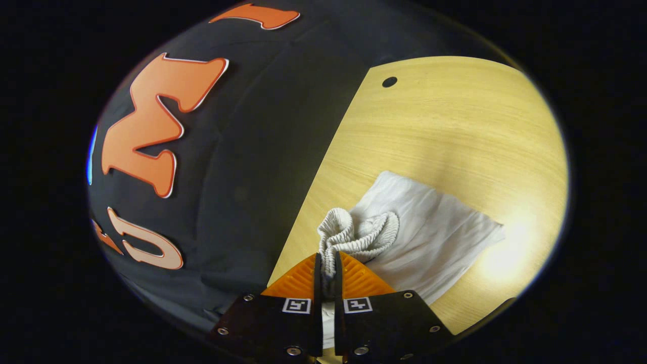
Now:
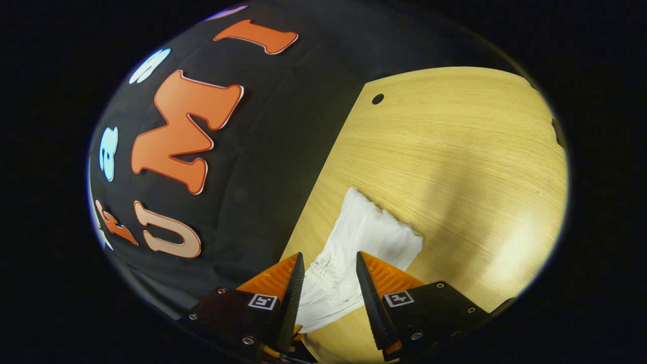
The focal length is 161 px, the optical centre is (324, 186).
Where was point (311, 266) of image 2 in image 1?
hidden
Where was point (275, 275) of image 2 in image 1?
on the gripper
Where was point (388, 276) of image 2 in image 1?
on the gripper
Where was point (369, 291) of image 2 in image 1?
on the gripper
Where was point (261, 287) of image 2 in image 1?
on the gripper
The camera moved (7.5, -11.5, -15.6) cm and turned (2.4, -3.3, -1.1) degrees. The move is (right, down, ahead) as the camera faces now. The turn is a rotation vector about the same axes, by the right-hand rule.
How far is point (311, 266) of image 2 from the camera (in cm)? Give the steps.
In image 1: hidden, so can't triangulate
Depth ≈ 39.7 cm
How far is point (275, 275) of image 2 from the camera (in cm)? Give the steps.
In image 1: it moves with the camera, so can't triangulate
Depth ≈ 10.0 cm
